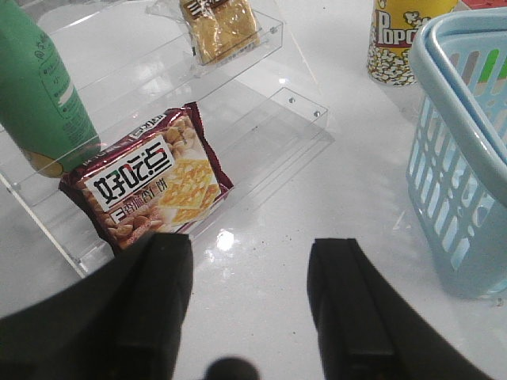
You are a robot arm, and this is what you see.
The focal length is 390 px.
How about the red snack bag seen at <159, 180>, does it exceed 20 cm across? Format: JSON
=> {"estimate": false}
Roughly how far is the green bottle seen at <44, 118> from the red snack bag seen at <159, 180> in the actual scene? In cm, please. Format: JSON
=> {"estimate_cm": 11.0}
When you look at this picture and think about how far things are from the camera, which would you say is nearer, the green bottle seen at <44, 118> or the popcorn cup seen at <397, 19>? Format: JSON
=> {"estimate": "green bottle"}
